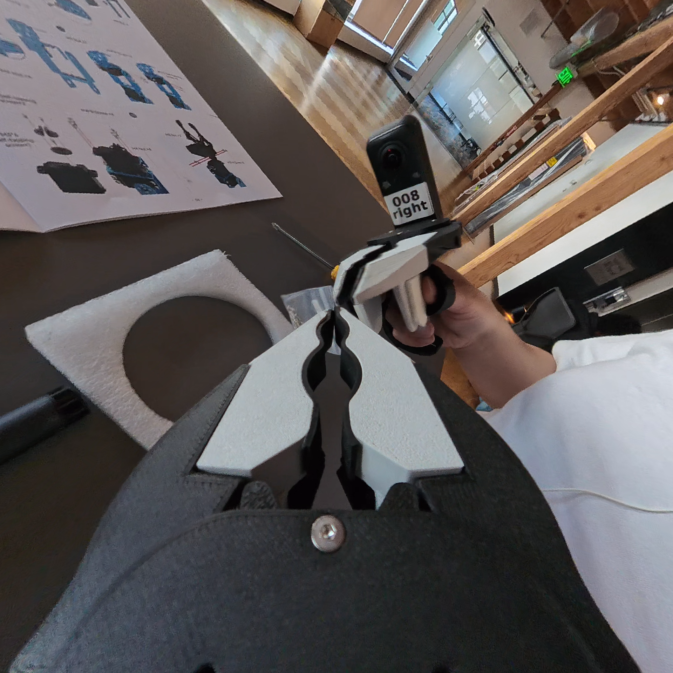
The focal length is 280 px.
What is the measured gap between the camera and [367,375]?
0.09 meters

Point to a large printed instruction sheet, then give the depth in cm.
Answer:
(109, 109), 22.0 cm

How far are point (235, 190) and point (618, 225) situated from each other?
5180mm

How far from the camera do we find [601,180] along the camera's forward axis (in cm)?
168.6

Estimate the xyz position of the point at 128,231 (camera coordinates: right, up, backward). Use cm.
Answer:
(-13.6, 6.8, -18.4)

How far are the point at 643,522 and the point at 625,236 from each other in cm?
507.8

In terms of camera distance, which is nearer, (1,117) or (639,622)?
(639,622)

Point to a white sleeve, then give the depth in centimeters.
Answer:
(582,473), 17.6 centimeters

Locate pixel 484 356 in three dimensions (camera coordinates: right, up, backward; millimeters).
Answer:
(153, -21, -292)

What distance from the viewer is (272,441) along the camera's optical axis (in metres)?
0.07

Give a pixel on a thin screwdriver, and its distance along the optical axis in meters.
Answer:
(297, 242), 0.277 meters

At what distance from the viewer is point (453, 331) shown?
27.3 cm

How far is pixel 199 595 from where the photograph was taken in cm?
4.3

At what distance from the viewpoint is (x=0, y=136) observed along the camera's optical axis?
0.530 ft

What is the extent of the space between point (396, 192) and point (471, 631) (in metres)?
0.28

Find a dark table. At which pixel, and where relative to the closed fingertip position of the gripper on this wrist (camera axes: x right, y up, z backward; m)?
(255, 109), offset (-0.104, 0.277, -0.210)

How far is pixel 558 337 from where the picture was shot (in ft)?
7.28

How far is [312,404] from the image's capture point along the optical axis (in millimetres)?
81

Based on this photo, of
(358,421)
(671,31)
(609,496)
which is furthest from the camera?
(671,31)

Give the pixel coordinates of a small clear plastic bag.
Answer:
(307,301)

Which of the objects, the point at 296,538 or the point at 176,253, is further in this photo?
the point at 176,253

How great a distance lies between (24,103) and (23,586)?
0.26 metres
